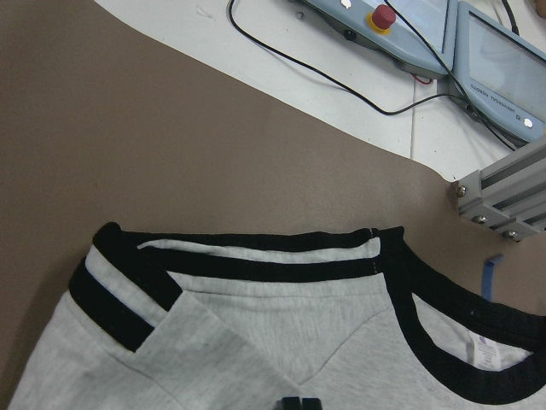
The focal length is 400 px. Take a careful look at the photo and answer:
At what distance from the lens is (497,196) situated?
289 mm

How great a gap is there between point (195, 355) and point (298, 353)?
6.6 centimetres

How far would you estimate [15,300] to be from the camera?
17.9cm

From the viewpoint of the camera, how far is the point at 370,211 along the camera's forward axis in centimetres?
28.6

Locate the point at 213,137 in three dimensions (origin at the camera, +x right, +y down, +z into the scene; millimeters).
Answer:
(-39, -46, 257)

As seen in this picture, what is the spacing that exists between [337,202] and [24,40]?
8.55 inches

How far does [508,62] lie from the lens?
61.6cm

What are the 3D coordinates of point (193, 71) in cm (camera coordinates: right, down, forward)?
(-5.5, -9.3, 27.1)

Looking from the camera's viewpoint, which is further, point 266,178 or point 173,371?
point 266,178

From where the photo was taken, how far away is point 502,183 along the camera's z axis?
0.929 feet

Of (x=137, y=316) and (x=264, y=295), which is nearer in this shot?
(x=137, y=316)

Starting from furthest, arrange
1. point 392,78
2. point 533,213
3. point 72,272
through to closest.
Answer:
point 392,78 > point 533,213 > point 72,272

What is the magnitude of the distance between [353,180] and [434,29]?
0.41 m

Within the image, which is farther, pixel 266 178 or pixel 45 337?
pixel 266 178

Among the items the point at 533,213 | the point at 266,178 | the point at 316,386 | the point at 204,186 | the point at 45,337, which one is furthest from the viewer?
the point at 533,213

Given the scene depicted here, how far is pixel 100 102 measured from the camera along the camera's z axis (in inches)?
9.25

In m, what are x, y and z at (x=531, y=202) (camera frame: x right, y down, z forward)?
(0.185, -0.004, 0.283)

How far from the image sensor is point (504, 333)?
0.29 meters

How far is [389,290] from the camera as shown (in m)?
0.26

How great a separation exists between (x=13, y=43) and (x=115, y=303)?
0.17 m

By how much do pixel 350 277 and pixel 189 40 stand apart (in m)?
0.31

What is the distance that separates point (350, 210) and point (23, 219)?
0.20 meters

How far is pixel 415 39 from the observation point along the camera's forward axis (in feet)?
1.76
